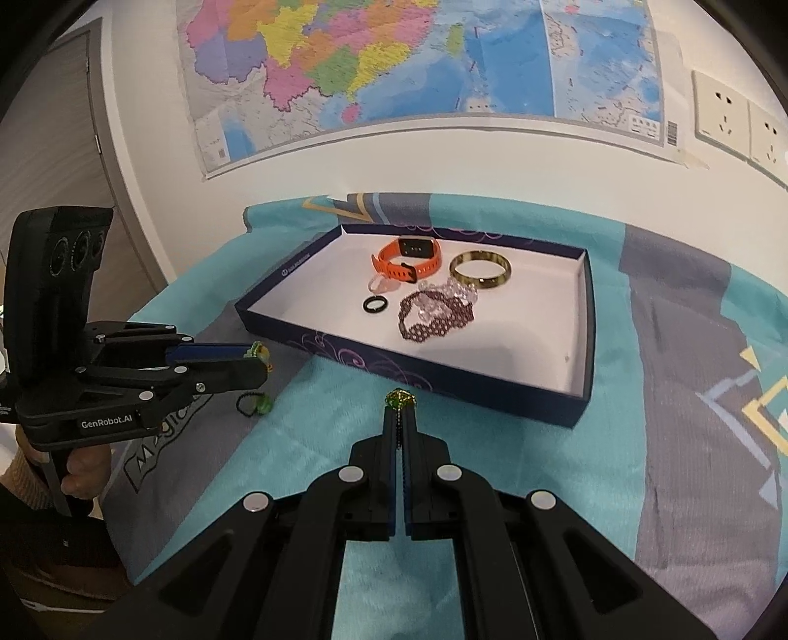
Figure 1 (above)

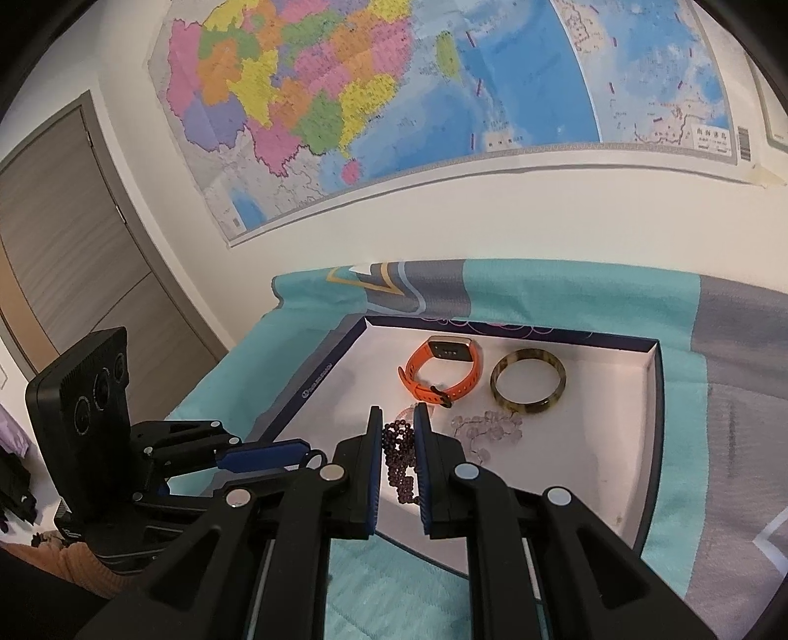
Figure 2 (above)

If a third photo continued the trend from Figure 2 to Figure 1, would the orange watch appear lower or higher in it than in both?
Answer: Higher
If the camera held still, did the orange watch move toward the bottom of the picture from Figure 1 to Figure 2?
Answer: Yes
